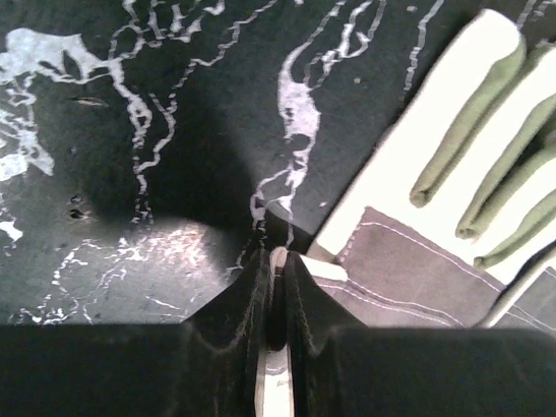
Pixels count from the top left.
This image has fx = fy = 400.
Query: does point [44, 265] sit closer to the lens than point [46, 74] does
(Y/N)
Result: N
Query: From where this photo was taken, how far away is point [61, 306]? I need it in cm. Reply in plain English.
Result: 15 cm from the camera.
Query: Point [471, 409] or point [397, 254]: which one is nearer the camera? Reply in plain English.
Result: Point [471, 409], it seems.
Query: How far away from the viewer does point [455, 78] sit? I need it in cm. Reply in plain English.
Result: Around 16 cm.
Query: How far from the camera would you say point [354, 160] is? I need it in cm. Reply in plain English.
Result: 17 cm, roughly.
